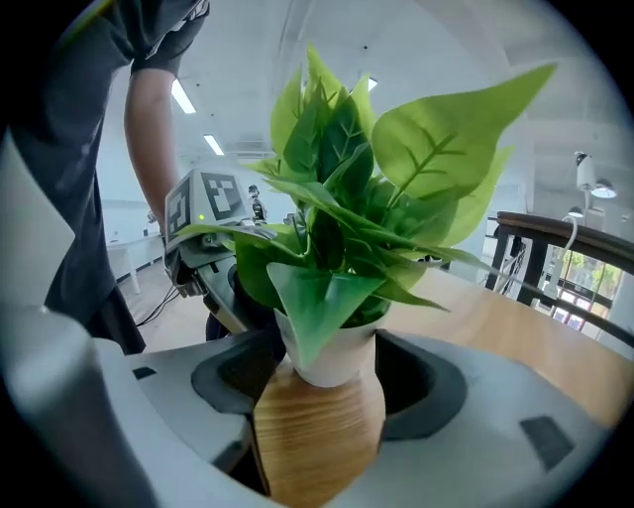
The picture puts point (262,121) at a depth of 2.87 m.
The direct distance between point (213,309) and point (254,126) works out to 4.77 m.
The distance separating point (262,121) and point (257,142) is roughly 1.05 m.
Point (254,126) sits 3.01 m from the camera.
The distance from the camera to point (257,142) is 3.78 m.
